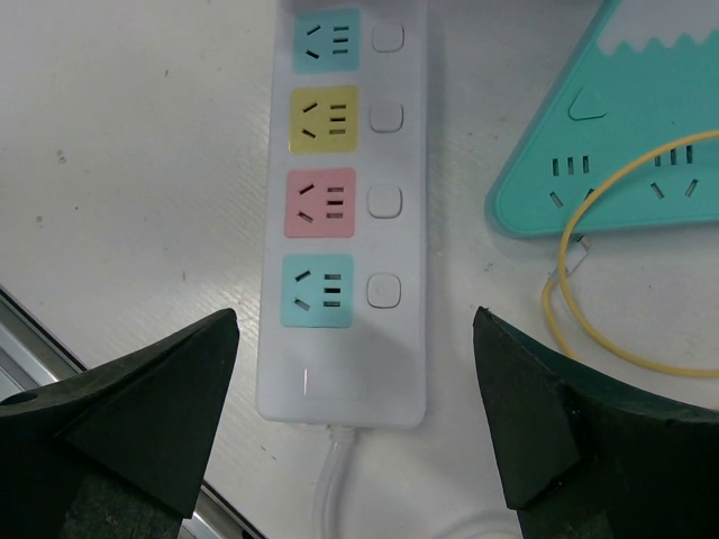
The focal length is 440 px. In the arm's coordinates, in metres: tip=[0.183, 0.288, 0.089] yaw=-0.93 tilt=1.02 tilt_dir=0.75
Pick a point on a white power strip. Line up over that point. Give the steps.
White power strip: at (343, 354)
Spot straight below the gripper: (377, 323)
Gap right in the picture ~ -0.015 m
Gap up in the picture ~ -0.014 m
Picture right, in the arm's axes = (cos(yaw), sin(yaw)) = (cos(-0.93), sin(-0.93)) = (0.598, -0.802)
Picture up, in the arm's axes = (-sin(yaw), cos(yaw)) = (0.802, 0.598)
Move = gap right * picture right + gap up * picture up = -0.015 * (0.598, -0.802) + (-0.014) * (0.802, 0.598) = (-0.020, 0.004) m
Goal = tip + move = (0.183, 0.288) + (-0.020, 0.004) = (0.163, 0.292) m
Distance to move = sqrt((-0.020)**2 + 0.004**2) = 0.02040 m
Lined up before the move (within 0.02 m)? 0.02040 >= 0.02, so no
